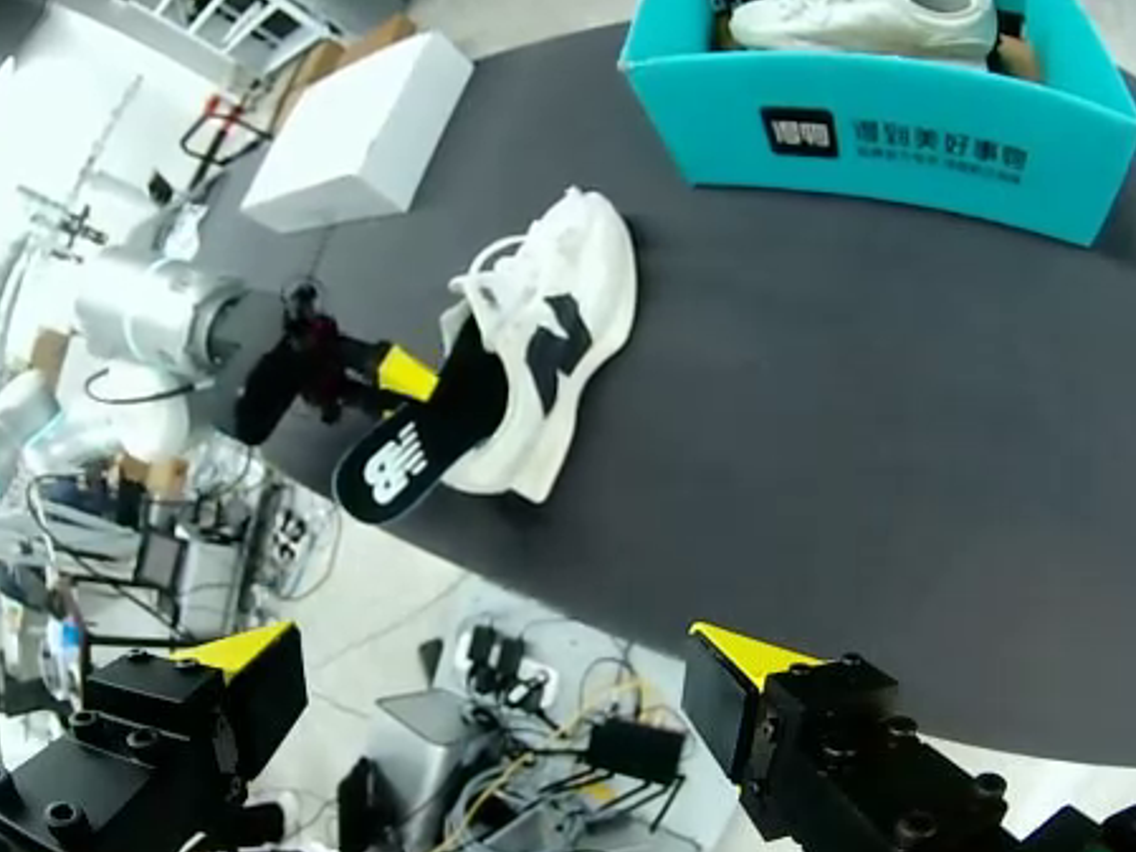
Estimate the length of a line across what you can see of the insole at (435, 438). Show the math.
Physical span ~ 5.5 cm
Edge pixels: (400, 407), (458, 459)
Span in pixels = sqrt((458 - 400)**2 + (459 - 407)**2) = 78 px
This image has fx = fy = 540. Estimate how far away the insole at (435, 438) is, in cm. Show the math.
Depth = focal length * physical span / span in pixels = 540 * 5.5 / 78 = 38.1 cm
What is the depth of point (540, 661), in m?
1.119
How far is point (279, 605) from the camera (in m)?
1.887
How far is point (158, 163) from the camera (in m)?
3.453
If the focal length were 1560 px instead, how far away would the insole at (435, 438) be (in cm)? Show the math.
Depth = focal length * physical span / span in pixels = 1560 * 5.5 / 78 = 110.0 cm
